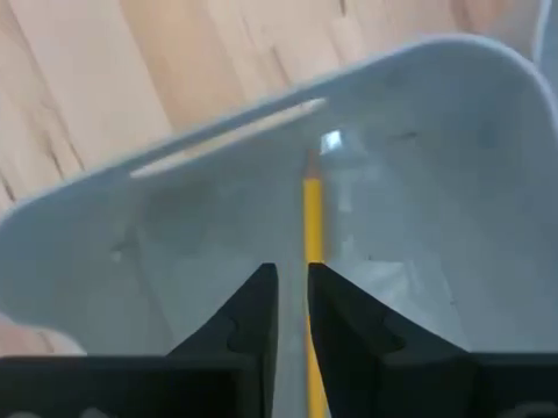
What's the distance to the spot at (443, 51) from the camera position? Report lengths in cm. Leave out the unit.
8.5
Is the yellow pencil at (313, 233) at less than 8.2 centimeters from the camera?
no
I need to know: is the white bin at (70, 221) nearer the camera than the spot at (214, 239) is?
yes
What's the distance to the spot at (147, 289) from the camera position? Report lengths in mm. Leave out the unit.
169
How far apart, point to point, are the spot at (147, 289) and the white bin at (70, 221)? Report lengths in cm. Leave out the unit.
6.6
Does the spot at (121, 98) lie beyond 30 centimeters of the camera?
no
